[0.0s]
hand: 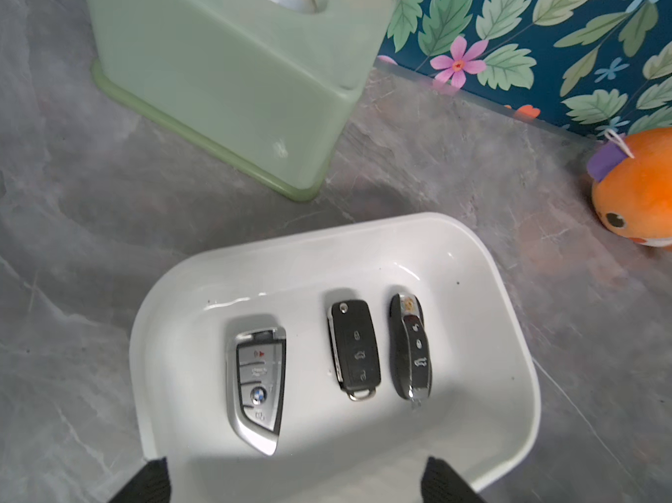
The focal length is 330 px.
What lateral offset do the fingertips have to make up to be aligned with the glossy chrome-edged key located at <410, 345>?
Right by 8.2cm.

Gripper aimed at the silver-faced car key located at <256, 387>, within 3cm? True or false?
False.

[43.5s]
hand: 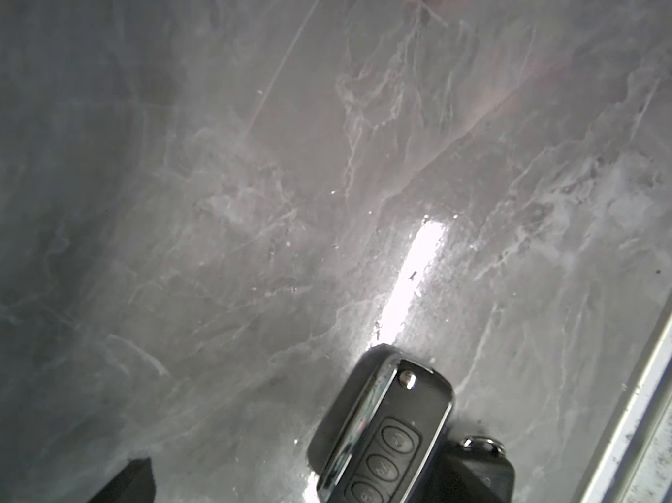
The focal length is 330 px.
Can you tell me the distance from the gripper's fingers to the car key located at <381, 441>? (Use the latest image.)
About 4.6cm.

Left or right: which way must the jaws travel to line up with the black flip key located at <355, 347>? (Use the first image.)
Right.

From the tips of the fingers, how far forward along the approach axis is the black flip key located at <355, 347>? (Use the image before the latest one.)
About 13.2cm.

